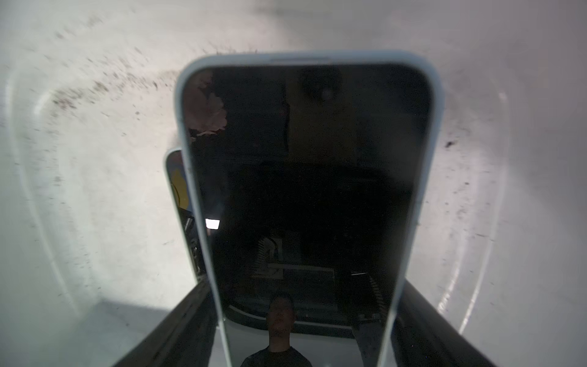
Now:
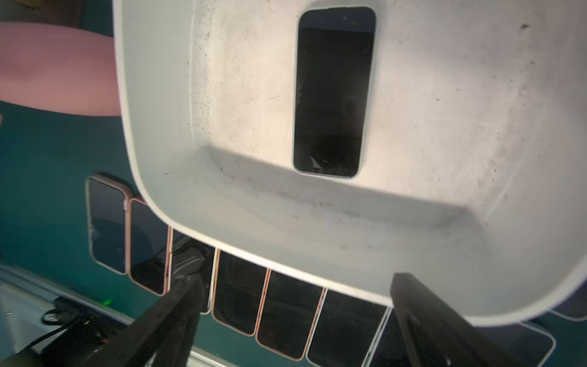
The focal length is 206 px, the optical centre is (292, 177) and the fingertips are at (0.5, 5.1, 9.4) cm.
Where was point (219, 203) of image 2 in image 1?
out of view
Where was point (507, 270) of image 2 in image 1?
out of view
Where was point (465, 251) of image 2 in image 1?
out of view
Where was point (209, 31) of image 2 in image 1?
[57, 175]
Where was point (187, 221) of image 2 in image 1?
out of view
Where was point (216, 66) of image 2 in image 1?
[81, 214]
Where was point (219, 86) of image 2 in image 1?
[93, 236]
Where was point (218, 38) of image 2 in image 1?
[73, 181]
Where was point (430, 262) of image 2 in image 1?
out of view
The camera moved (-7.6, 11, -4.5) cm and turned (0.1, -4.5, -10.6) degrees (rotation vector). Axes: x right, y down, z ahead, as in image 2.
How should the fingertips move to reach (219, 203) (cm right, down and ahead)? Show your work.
In image 1: out of view, so can't triangulate
Estimated depth ~ 21.9 cm
Right of the camera ~ -7.7 cm
Down from the camera ~ 2.6 cm
Offset = (right, down, depth) - fingertips = (-7.7, 2.6, 21.9) - (0.5, 5.1, 9.4) = (-8.2, -2.5, 12.5) cm
Between the fingers? no
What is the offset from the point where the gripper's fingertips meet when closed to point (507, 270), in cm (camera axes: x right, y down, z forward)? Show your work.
In image 1: out of view, so can't triangulate
Estimated depth ~ 15.9 cm
Right of the camera ~ 16.6 cm
Down from the camera ~ 6.7 cm
Offset = (right, down, depth) - fingertips = (16.6, 6.7, 15.9) - (0.5, 5.1, 9.4) = (16.1, 1.6, 6.5) cm
Between the fingers? no
